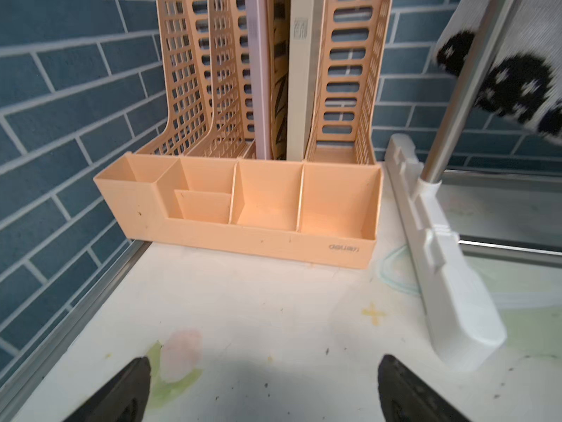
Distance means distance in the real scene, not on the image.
* **distance the point at column 156, row 113 to the point at column 150, row 79:** 5.2 cm.
* **distance the point at column 200, row 170 to the point at column 308, row 277:** 18.5 cm.
* **distance the point at column 321, row 52 to the point at column 181, row 100:** 25.1 cm.
* **the point at column 150, row 79 camera depth:** 40.3 cm.
* **the point at column 97, row 57 vs the point at column 321, row 52 closest:** The point at column 97, row 57.
